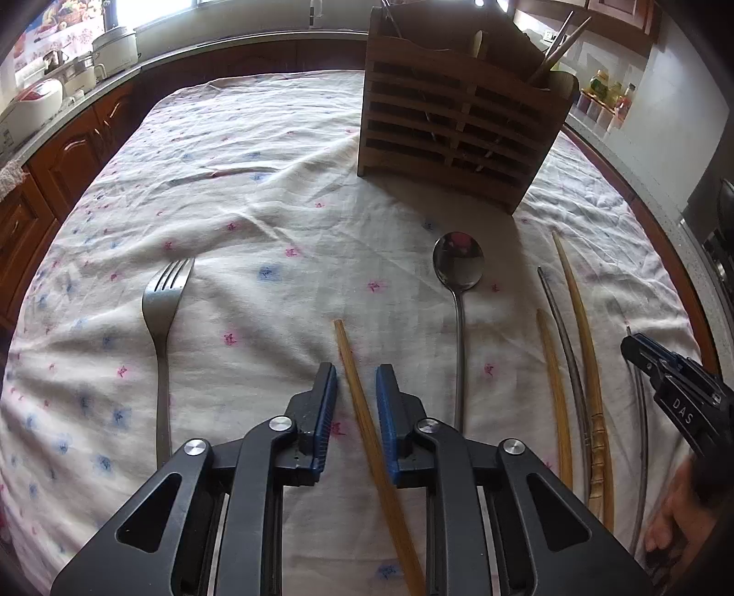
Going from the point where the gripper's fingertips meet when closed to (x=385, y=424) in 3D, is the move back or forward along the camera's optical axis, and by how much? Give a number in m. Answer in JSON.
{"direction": "back", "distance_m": 0.041}

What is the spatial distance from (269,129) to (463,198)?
0.207 m

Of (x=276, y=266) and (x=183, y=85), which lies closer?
(x=276, y=266)

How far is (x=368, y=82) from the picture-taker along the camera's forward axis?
149 mm

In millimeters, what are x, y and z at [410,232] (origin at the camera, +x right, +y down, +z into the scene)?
(38, -46, 183)

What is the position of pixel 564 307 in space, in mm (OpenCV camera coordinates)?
(153, 5, 163)

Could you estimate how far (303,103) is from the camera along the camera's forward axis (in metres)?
0.298

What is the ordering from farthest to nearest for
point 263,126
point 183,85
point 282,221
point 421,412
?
point 183,85
point 263,126
point 282,221
point 421,412

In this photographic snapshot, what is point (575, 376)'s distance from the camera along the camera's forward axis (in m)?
0.134

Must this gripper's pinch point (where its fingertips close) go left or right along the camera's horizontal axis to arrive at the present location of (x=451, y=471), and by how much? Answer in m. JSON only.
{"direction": "right", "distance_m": 0.025}

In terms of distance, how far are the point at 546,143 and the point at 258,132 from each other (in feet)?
0.882

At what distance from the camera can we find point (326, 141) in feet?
0.785

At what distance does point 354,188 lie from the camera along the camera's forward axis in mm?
202

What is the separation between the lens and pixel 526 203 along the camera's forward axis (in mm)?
225

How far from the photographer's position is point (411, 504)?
0.099 metres

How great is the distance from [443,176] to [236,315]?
182mm

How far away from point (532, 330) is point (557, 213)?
166 mm

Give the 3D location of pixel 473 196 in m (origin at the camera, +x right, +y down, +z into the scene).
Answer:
(0.102, -0.088, 0.213)

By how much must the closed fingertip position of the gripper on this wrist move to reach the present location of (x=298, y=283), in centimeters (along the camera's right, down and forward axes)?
(-2.9, -4.4, 2.2)

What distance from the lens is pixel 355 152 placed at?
0.754 ft

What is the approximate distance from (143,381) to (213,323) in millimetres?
51

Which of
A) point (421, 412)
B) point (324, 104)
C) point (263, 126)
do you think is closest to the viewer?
point (421, 412)

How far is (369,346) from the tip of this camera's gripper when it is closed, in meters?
0.017

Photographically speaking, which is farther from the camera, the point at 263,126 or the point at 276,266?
the point at 263,126

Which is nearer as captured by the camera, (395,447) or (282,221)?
(395,447)

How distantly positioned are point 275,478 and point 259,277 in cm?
11.3

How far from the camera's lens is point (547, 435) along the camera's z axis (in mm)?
116
